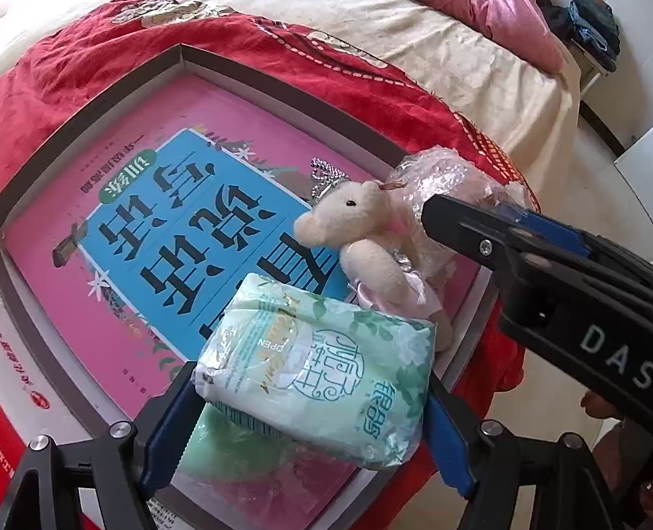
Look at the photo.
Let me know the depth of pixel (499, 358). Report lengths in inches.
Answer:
Somewhere near 7.0 in.
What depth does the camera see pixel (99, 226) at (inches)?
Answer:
It's about 6.4 in away.
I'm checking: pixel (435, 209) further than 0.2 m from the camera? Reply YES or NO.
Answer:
NO
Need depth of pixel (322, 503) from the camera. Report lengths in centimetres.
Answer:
It's about 12.6 cm away.
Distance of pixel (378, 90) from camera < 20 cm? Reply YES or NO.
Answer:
NO
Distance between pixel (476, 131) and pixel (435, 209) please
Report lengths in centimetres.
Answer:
Around 17.2 cm, point to point.
